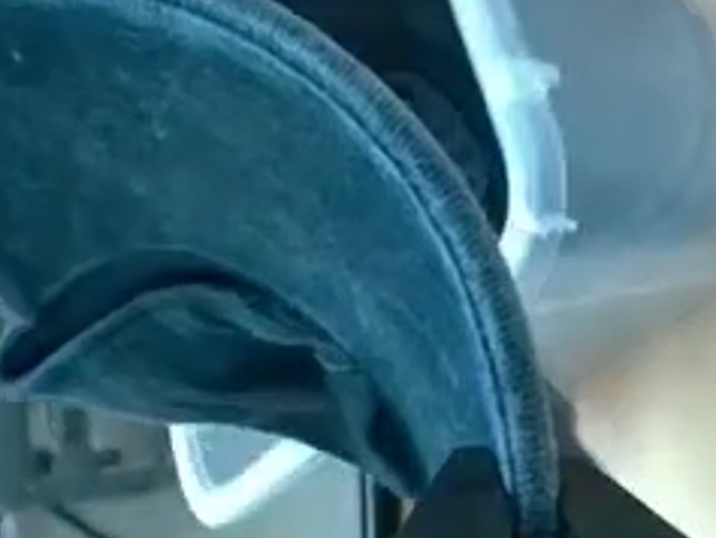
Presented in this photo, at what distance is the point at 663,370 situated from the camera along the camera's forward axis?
15.78 inches

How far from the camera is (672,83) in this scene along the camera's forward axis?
13.13 inches

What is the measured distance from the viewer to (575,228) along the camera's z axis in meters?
0.270

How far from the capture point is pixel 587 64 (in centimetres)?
30.1

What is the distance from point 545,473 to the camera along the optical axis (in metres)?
0.092

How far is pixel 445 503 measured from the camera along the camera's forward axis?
0.088 m

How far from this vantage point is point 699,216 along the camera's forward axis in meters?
0.316

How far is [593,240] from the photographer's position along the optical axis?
27.5 centimetres

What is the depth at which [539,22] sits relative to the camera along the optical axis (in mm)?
293
